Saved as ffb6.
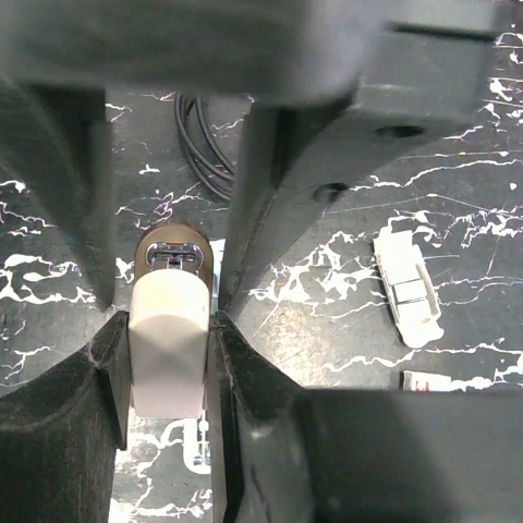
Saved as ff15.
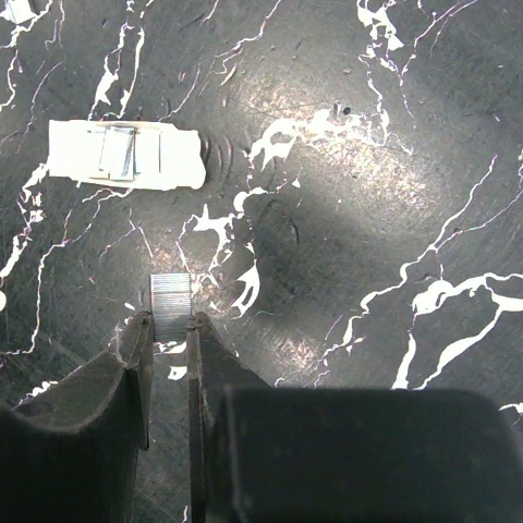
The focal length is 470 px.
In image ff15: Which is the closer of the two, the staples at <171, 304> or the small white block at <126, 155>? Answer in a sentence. I'd say the staples.
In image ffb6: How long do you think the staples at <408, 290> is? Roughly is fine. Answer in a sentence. It measures roughly 85 millimetres.
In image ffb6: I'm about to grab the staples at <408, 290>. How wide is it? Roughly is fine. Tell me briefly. About 34 millimetres.
